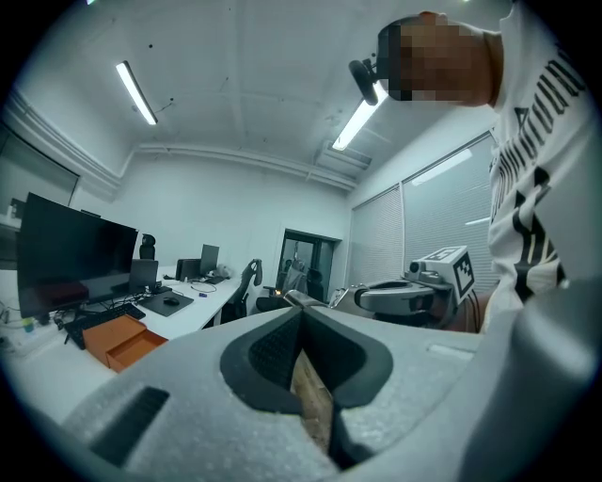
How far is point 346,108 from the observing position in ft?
5.774

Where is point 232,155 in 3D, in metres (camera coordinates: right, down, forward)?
(-1.265, -1.516, 2.281)

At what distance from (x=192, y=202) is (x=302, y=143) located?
247.3cm

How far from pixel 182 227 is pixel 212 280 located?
1.355 m

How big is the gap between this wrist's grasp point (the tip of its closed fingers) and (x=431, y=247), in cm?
160.5

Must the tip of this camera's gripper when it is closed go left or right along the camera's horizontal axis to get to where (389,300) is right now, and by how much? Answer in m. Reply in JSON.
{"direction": "right", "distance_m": 0.103}

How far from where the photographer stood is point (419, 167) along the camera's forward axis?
4.281ft

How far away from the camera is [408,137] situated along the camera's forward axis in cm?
144.1

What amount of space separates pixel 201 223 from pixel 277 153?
2204 mm

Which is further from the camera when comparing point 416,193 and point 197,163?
point 197,163

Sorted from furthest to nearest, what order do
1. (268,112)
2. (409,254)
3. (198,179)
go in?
(198,179)
(268,112)
(409,254)

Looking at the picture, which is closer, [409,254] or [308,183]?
[409,254]

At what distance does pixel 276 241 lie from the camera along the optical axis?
2.574 metres

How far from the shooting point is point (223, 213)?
241.0 centimetres

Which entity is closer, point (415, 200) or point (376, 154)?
point (415, 200)

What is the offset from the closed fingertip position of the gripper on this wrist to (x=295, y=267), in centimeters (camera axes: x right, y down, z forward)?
(-9.4, 44.5, 218.4)

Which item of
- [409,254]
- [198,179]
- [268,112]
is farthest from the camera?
[198,179]

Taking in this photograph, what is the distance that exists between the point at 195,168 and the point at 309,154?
2471 mm

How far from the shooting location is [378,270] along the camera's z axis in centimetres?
178.2

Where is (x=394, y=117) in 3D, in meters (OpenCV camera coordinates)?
(1.397, -1.800, 1.512)

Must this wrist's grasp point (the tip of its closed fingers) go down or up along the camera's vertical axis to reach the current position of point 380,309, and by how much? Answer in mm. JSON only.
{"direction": "down", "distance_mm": 38}

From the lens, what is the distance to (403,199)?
1.517 m

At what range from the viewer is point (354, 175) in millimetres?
2702

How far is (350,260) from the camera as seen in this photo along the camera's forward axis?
2.518m

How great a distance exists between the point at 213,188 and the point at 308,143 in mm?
2091

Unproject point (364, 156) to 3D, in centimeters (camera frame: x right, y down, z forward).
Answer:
(115.8, -147.8, 227.5)

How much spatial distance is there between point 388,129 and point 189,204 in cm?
372.6
